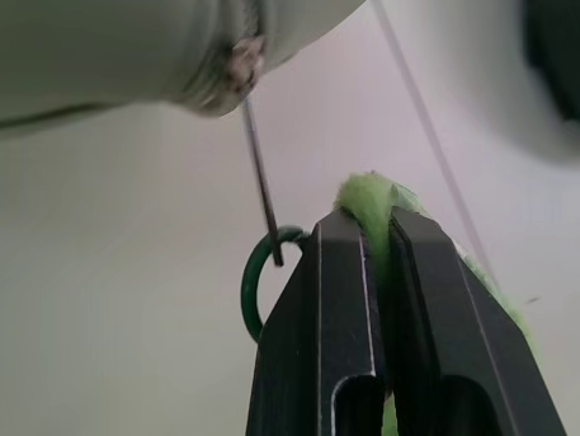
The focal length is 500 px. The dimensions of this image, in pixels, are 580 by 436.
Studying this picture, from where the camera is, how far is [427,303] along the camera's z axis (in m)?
0.065

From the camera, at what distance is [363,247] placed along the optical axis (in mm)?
75

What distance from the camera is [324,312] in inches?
2.49

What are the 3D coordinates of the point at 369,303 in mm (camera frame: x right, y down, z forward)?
(10, 11, 66)

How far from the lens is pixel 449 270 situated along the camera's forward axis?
0.233 feet

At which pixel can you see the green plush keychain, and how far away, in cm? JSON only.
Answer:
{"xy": [368, 197], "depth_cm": 8.8}

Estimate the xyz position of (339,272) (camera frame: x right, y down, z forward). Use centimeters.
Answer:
(0.7, 0.7, 6.9)

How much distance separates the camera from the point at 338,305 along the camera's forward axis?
64 mm

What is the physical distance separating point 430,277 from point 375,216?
0.018 m

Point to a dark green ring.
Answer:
(260,289)

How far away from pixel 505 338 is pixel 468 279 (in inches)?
0.40

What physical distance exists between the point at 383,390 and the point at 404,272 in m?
0.017

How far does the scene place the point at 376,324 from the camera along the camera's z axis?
0.208ft

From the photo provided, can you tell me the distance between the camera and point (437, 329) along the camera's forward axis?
0.062 metres

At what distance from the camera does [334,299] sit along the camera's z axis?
0.065 metres
